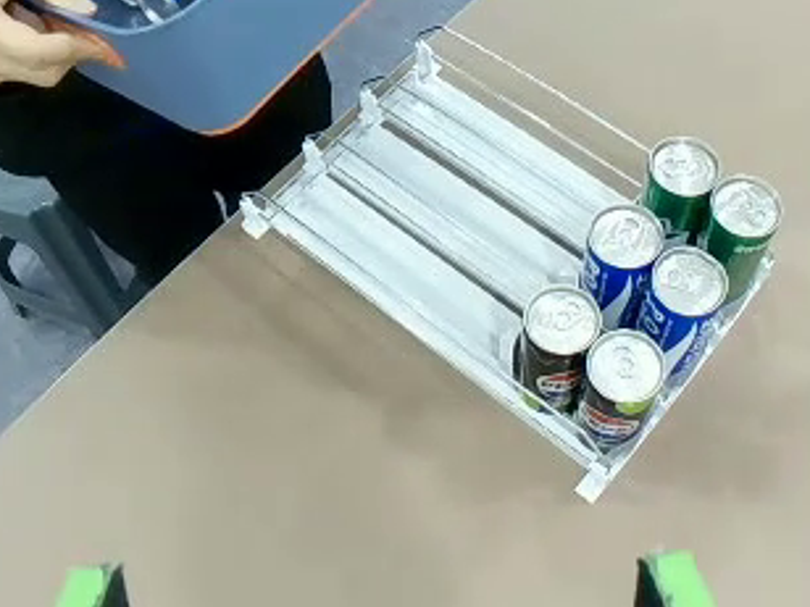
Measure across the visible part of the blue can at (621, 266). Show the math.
True size ≈ 4.5 cm
Edges: (587, 254), (649, 277)
Apparent size = sqrt((649 - 587)^2 + (277 - 254)^2) = 66 px
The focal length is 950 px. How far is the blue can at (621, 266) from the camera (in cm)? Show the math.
Depth = focal length * true size / apparent size = 950 * 4.5 / 66 = 64.8 cm
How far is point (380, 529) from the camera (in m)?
0.686
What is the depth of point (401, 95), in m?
0.864
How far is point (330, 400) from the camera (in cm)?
73.7
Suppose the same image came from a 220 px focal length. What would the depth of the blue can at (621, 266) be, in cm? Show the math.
Depth = focal length * true size / apparent size = 220 * 4.5 / 66 = 15.0 cm
